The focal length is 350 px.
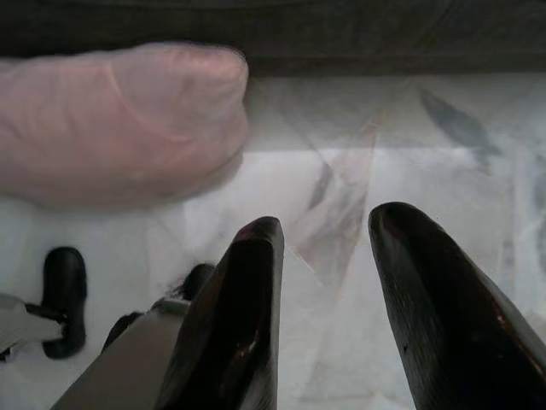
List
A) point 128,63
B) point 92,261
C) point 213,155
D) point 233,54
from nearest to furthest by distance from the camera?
1. point 128,63
2. point 233,54
3. point 213,155
4. point 92,261

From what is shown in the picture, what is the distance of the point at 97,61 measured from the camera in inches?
12.65

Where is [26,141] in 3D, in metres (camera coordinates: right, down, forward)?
(-0.246, -0.058, 0.345)

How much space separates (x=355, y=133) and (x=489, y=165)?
324mm

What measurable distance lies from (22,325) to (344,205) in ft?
1.88

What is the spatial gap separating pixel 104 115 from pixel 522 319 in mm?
370

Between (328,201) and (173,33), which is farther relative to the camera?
(328,201)

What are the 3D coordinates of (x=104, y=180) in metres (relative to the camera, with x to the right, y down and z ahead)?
(-0.204, -0.023, 0.418)

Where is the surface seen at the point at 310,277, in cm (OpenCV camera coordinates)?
(7.7, 15.4, 68.7)

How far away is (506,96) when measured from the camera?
2.555 ft

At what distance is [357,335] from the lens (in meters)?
0.70

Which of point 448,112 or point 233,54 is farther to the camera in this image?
point 448,112

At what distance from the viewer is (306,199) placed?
27.08 inches

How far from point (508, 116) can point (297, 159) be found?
0.51 meters

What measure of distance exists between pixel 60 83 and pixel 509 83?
884 mm

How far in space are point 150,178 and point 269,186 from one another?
0.864 feet

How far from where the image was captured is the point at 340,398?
677mm

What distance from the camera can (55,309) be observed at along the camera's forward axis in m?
0.57

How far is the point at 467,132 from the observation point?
0.76 m

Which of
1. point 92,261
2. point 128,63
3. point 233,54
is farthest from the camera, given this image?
point 92,261

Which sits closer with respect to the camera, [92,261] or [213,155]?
[213,155]

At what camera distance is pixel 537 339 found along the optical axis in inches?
2.39

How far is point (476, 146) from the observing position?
2.497 feet
